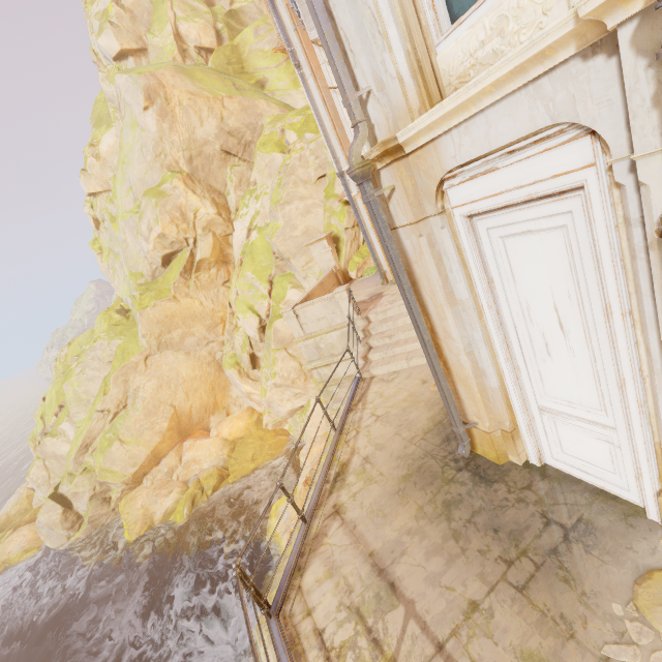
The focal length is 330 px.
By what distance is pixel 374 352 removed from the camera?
952 cm

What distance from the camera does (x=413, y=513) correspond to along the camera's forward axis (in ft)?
16.0

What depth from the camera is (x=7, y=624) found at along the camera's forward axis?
65.9ft

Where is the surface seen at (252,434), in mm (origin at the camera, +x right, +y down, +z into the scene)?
(-5622, 7484, 23828)

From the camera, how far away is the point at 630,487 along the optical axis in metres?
3.72

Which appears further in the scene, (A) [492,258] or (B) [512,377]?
(B) [512,377]

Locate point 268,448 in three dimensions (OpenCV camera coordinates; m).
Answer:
(-4.29, 8.04, 22.67)

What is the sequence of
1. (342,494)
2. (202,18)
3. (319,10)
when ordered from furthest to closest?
1. (202,18)
2. (342,494)
3. (319,10)

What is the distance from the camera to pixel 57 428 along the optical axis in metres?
24.9

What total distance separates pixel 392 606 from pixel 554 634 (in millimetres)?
1645

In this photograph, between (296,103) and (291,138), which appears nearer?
(291,138)

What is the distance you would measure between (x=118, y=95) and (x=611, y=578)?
2858 cm

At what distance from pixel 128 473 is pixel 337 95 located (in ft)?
82.1

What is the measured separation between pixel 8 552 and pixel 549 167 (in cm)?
3877

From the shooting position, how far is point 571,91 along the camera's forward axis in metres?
2.27

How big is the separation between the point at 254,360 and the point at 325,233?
1059cm

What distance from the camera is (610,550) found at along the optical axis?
351 centimetres

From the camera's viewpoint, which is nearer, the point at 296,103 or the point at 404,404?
the point at 404,404

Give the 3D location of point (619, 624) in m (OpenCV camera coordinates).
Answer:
(2.62, 2.67, 3.01)

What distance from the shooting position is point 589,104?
7.31 feet

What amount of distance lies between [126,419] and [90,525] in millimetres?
7925

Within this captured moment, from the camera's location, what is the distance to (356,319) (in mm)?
10711

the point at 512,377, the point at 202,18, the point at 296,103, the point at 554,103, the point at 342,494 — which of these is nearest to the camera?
the point at 554,103
